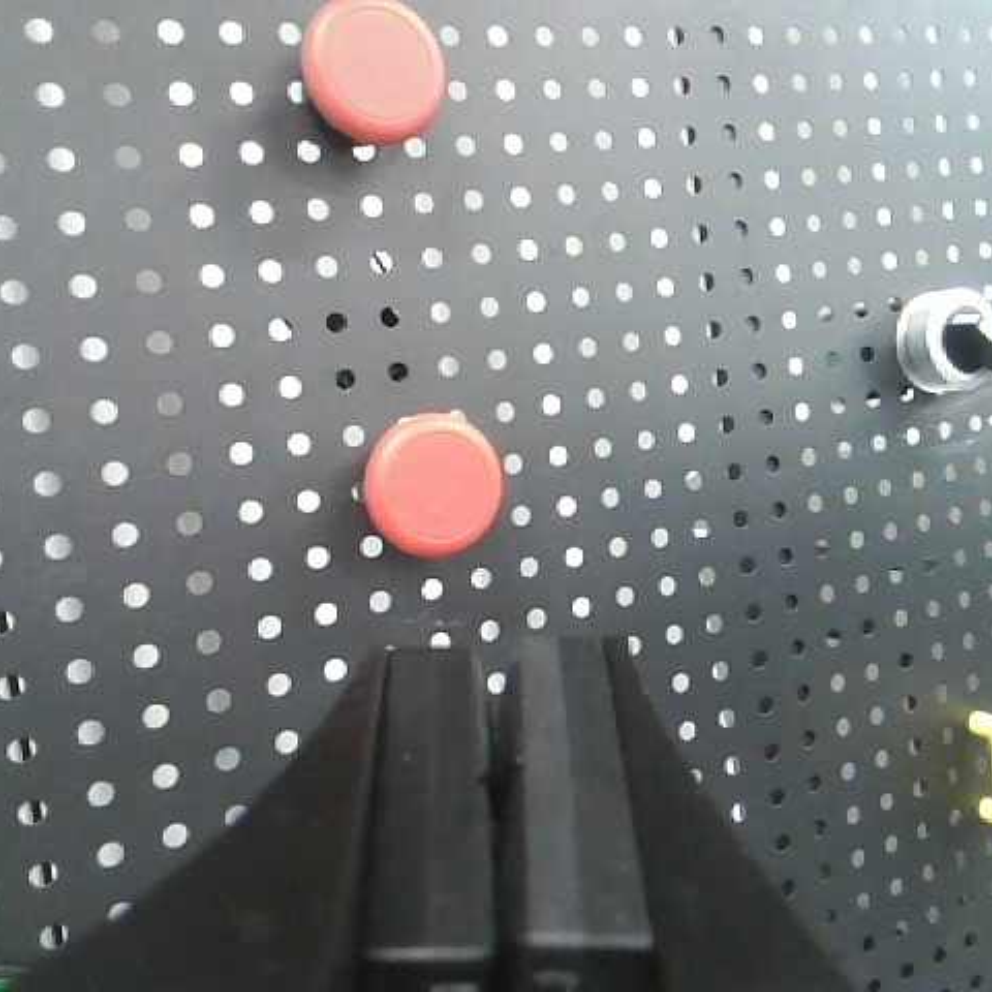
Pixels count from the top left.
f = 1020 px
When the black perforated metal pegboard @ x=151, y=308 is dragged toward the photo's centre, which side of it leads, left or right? right
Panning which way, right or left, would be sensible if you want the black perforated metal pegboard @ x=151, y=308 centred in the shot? left
